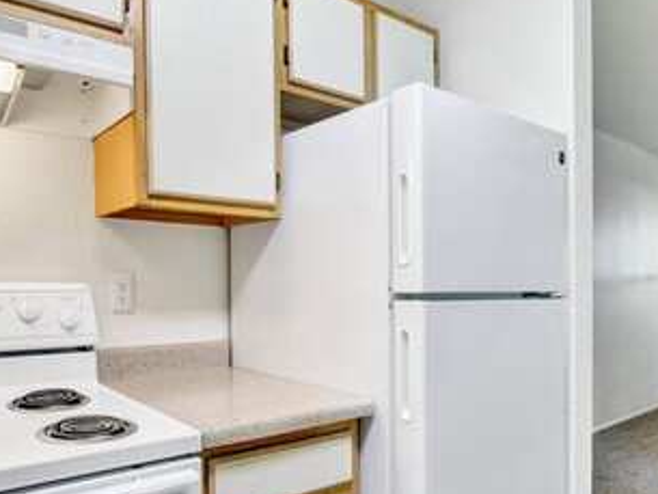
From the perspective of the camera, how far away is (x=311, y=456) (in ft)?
3.99

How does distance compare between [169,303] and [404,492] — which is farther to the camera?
[169,303]

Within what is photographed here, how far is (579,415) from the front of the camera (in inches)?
71.2

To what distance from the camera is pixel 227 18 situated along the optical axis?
1.51 metres

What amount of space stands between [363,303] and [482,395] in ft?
1.21

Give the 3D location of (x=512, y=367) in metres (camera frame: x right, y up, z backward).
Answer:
(0.46, -0.33, -1.52)

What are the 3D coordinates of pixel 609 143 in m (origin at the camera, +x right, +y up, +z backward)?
(2.17, 0.78, -5.14)

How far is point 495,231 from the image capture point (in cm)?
150

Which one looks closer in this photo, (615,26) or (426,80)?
(426,80)

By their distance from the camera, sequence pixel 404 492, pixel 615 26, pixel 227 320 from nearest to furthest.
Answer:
pixel 404 492
pixel 227 320
pixel 615 26

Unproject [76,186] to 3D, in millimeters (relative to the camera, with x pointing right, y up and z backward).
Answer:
(-754, 181, -1518)

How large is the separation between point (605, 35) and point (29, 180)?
2960mm

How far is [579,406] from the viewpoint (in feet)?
5.93

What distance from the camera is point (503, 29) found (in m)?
2.07

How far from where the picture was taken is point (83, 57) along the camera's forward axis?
112 cm

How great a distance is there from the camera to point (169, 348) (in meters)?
1.66

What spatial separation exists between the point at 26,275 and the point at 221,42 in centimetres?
83

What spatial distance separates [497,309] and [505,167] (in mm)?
365

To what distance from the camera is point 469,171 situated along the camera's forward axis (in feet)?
4.69

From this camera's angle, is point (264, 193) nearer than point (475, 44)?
Yes

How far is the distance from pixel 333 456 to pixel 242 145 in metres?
0.85

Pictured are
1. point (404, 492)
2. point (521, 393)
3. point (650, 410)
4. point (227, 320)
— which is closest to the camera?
point (404, 492)

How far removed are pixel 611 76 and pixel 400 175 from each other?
9.92ft
